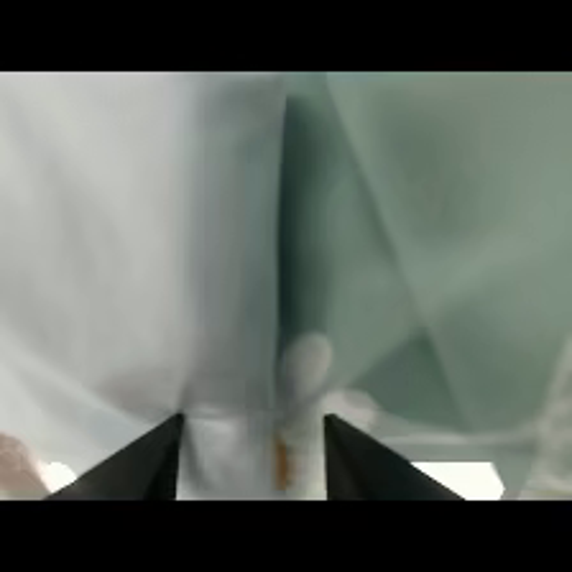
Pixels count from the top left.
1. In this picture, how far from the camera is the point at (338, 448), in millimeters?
approx. 174 millimeters
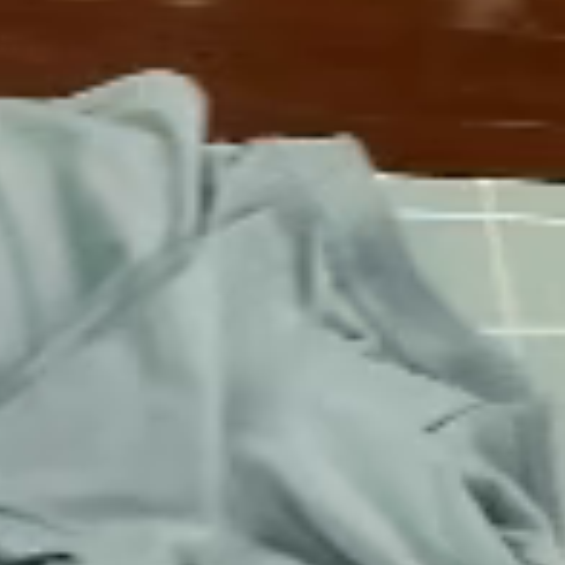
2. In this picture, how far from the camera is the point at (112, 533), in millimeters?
approx. 387 millimeters
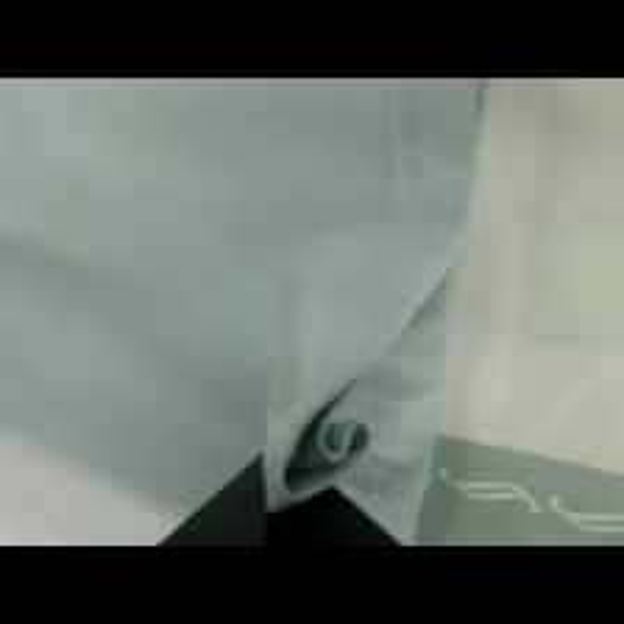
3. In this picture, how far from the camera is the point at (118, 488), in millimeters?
approx. 351 millimeters
